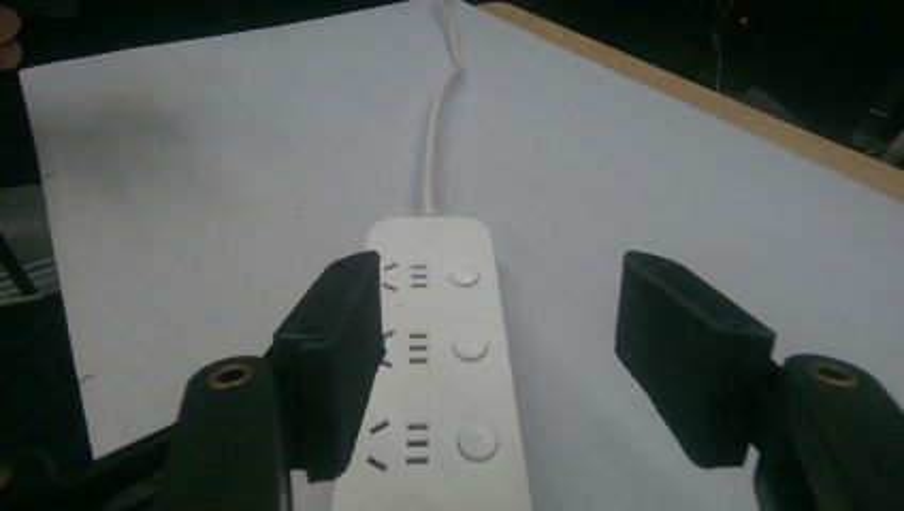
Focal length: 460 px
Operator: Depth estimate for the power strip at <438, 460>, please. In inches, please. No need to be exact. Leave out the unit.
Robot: 7
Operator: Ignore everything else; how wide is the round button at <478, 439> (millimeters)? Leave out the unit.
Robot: 14
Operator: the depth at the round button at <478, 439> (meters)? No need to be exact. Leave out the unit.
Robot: 0.17
